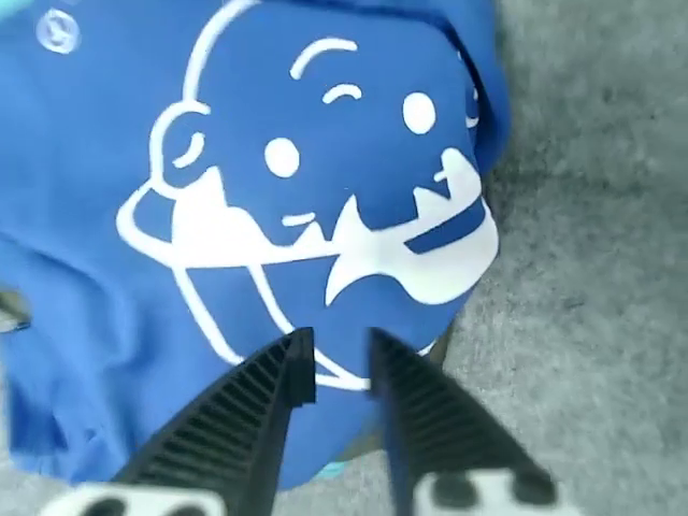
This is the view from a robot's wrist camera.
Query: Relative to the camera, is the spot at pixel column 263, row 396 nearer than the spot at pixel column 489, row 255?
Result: yes
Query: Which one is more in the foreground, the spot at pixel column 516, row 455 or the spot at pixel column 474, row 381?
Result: the spot at pixel column 516, row 455
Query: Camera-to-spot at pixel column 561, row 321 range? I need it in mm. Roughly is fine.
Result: approximately 191 mm
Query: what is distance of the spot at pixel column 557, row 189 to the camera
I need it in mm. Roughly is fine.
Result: approximately 185 mm
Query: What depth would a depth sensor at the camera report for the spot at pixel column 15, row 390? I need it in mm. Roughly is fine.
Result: approximately 202 mm
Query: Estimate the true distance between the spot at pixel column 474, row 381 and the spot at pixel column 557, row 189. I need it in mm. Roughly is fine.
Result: approximately 83 mm
